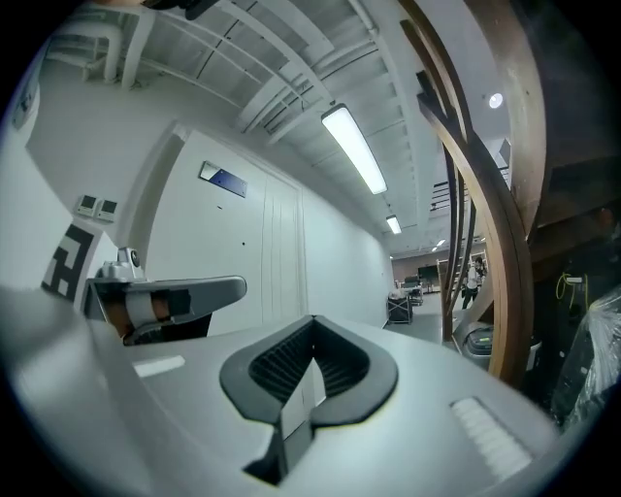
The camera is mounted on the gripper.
[request] quick q: the spot at pixel column 384, row 236 farther from cam than the spot at pixel column 425, row 130?
A. Yes B. No
[reply] A
[request] Determine the additional camera distance of the spot at pixel column 326, row 220 over the spot at pixel column 273, row 182.
A. 0.23 metres B. 0.35 metres C. 0.54 metres
[reply] C
[request] Where along the depth axis is the spot at pixel column 211, row 290, counting from the camera?
A. 0.10 metres B. 0.20 metres C. 0.73 metres D. 0.38 metres
[reply] A
[request] what depth is the spot at pixel column 360, row 167 at
A. 0.75 metres B. 1.20 metres C. 0.29 metres D. 0.47 metres
[reply] B
[request] Please give distance of the spot at pixel column 211, row 290 from the spot at pixel column 326, row 220.
A. 0.95 metres B. 1.50 metres
[reply] B
[request] Depth estimate for the spot at pixel column 433, row 185, please.
A. 0.45 metres B. 1.52 metres C. 2.80 metres D. 0.83 metres
[reply] B
[request] Distance, the spot at pixel column 273, row 182 to the spot at pixel column 384, row 236?
A. 3.54 metres B. 13.43 metres C. 26.14 metres D. 6.90 metres
[reply] A
[request] how far away is the spot at pixel column 433, row 185 from the spot at pixel column 360, row 167
A. 1.78 metres B. 1.18 metres C. 3.99 metres D. 2.66 metres
[reply] B
